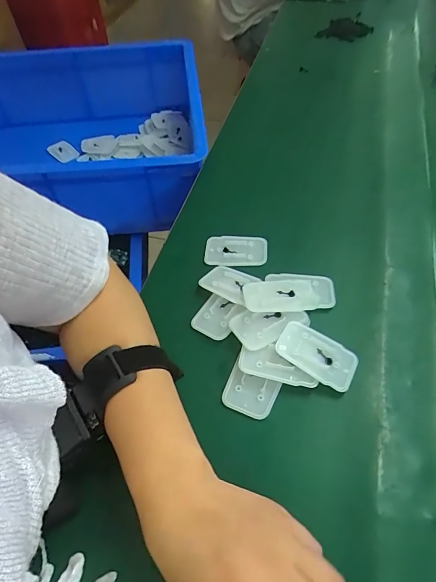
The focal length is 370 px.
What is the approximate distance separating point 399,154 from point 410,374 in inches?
12.17

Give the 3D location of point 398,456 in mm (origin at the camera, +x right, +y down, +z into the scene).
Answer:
(136, 125, 282)

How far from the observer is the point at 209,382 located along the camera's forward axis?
0.33 meters

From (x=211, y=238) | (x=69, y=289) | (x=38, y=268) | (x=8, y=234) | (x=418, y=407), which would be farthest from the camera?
(x=211, y=238)

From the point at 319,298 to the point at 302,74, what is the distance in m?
0.48

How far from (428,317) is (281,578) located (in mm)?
255

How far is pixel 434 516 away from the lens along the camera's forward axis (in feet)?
0.85

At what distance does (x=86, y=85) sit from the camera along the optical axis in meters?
0.75

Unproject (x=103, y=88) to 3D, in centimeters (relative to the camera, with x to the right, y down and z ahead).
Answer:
(-23.2, -40.7, 75.5)

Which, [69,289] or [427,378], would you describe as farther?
[427,378]

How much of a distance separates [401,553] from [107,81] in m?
0.85

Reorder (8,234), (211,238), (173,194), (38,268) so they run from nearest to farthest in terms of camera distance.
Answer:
(8,234) < (38,268) < (211,238) < (173,194)

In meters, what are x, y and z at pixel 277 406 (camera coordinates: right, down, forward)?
(0.050, 0.097, 0.314)

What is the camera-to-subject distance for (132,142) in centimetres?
74.0

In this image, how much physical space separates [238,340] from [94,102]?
66.6 cm

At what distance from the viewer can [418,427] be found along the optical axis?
11.51 inches

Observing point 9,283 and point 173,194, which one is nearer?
point 9,283

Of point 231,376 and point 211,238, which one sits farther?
point 211,238

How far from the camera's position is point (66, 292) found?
27.0 cm

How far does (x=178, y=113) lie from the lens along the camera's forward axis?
0.76 meters

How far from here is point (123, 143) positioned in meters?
0.74

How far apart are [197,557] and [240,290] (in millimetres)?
228

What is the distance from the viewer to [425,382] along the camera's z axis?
1.033ft
